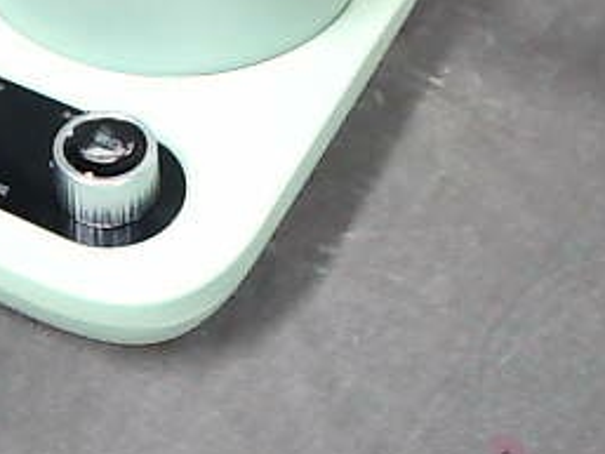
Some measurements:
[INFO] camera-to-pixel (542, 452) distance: 0.362 m
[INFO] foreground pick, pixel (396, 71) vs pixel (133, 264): pixel (133, 264)
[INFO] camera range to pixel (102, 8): 0.355 m
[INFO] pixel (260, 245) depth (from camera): 0.347 m
